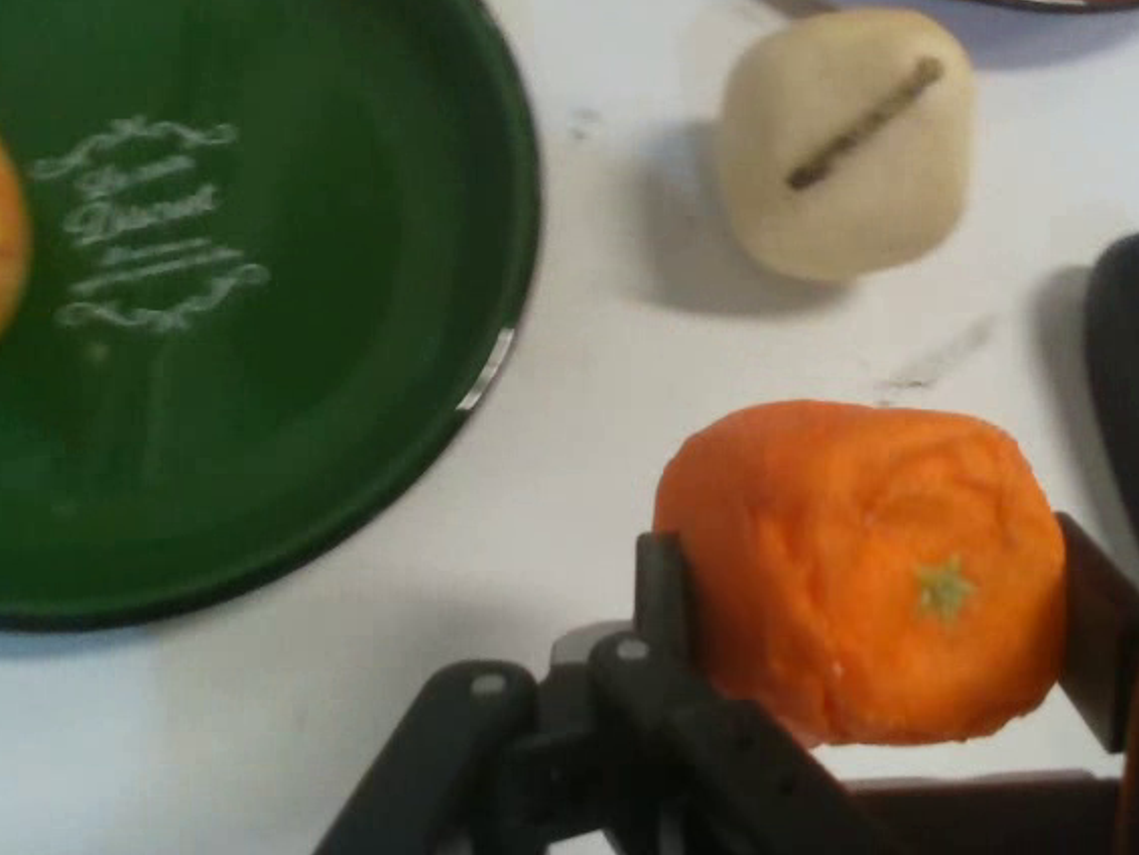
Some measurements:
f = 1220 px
Q1. What is the distance between the camera and the orange located at (863, 567)?
A1. ~15.3 centimeters

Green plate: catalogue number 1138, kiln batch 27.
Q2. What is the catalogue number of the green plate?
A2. 1138

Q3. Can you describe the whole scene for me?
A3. A dark gripper is holding a wrinkled orange object with a small green star-shaped mark over a white surface. A shiny green plate with pale decorative lettering is on the left, with part of another orange item at its edge. A cream-coloured rounded block with a dark line across its top sits near the upper right, and a dark object is partly in view at the right edge.

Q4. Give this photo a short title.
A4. Gripper at work above a tabletop

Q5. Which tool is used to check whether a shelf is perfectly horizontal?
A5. A spirit level

Q6. In this image, is the orange located at (863, 567) narrower than 10 centimeters?
A6. yes

